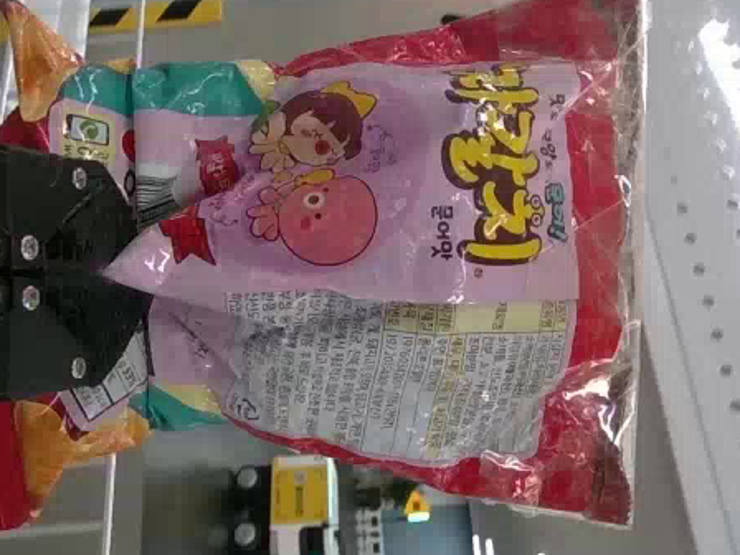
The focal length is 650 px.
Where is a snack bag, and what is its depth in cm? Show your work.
Pixel: (388, 265)
Endpoints: (150, 227), (631, 239)
Apparent size = √((631 − 150)² + (239 − 227)²) = 481 px
Real size ≈ 13.4 cm
Distance from the camera = focal length × real size / apparent size = 650 × 13.4 / 481 = 18.1 cm
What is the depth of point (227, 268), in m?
0.167
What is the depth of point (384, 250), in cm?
16.6
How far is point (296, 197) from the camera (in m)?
0.170
